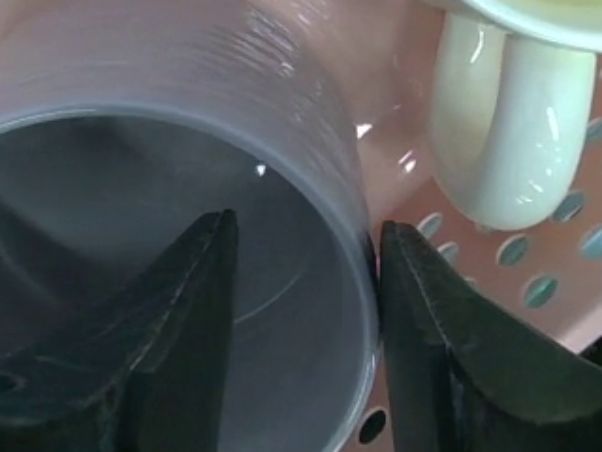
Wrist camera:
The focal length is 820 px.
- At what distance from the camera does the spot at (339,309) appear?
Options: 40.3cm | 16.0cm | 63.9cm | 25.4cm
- 16.0cm
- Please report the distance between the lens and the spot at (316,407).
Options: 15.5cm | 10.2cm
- 15.5cm
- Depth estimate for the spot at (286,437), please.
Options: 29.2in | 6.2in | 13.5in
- 6.2in
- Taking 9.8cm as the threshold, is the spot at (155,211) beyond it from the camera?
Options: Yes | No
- Yes
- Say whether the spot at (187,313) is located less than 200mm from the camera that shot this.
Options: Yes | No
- Yes
